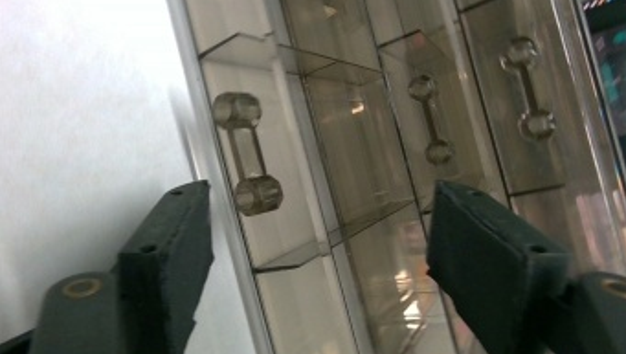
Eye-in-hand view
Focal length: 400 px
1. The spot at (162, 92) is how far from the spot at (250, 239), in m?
0.052 metres
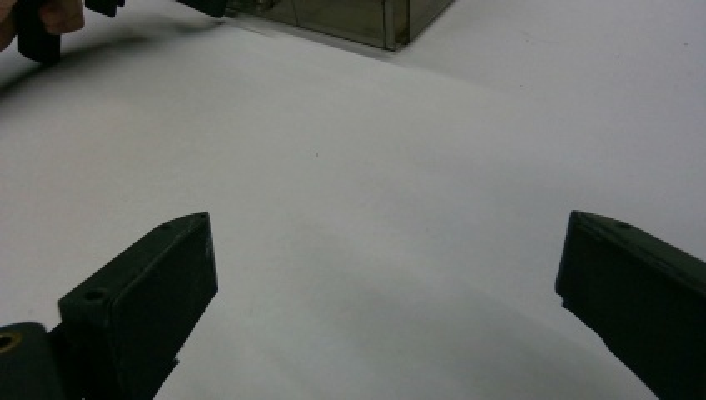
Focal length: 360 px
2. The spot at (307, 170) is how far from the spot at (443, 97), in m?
0.084 metres
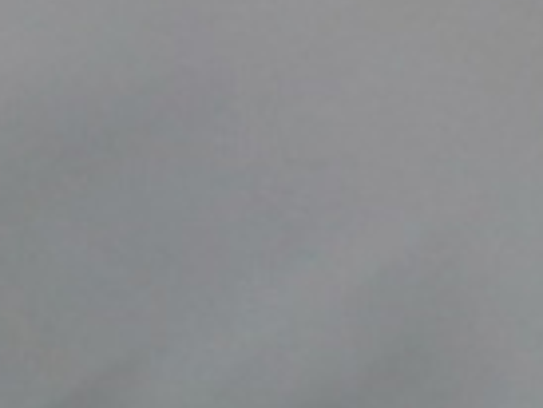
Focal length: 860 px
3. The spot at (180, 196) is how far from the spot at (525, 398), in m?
0.068 metres
